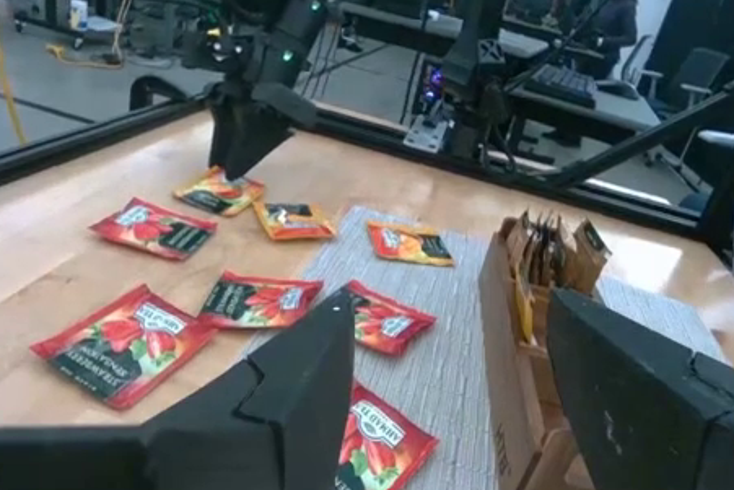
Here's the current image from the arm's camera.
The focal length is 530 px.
Query: Before I pick it up, is the red tea sachet @ (127, 345) wider than 0.033 m? Answer in JSON.
Result: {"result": true}
Query: Give the depth of the red tea sachet @ (127, 345) relative to the camera. Answer in meters. Answer in JSON.
Result: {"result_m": 0.29}
